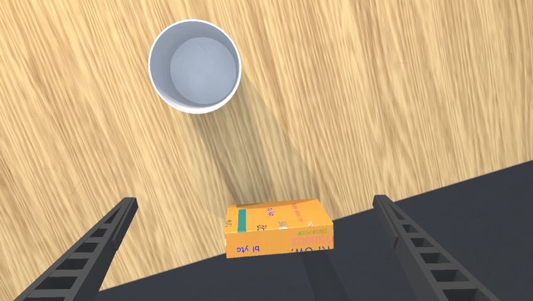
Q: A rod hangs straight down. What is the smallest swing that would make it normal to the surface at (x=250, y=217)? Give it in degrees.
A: 90
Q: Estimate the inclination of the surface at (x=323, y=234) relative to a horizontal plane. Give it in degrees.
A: 0
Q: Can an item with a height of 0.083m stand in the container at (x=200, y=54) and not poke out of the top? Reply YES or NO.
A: NO
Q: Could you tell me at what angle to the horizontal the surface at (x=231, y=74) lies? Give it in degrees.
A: 0
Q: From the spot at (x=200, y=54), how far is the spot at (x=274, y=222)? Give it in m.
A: 0.169
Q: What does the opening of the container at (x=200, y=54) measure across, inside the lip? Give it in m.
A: 0.069
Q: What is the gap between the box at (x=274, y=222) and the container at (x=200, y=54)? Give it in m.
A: 0.101
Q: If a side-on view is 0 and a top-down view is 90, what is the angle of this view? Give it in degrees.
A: 78
